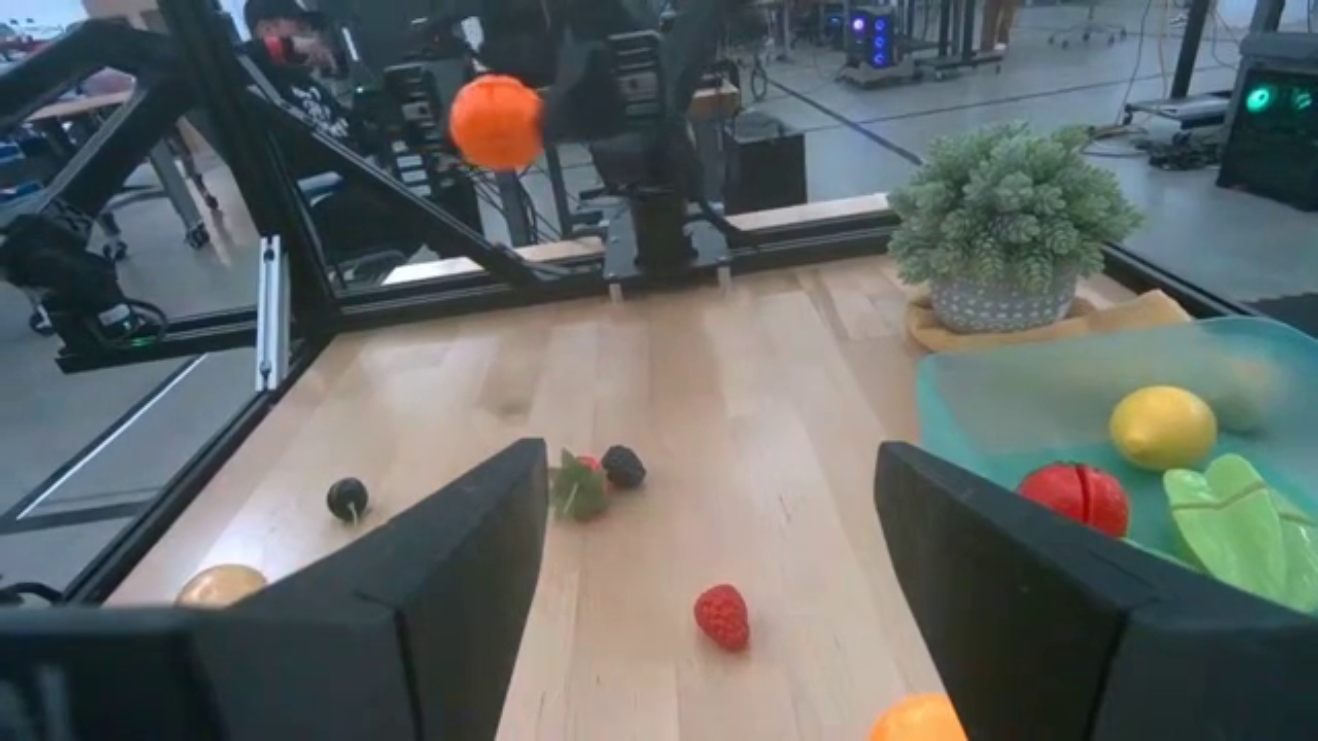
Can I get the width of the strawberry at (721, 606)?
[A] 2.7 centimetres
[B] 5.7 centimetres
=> [A] 2.7 centimetres
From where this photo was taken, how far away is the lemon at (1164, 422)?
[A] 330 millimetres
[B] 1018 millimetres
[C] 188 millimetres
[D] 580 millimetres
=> [A] 330 millimetres
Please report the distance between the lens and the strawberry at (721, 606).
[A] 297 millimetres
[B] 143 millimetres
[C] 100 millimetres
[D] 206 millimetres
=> [A] 297 millimetres
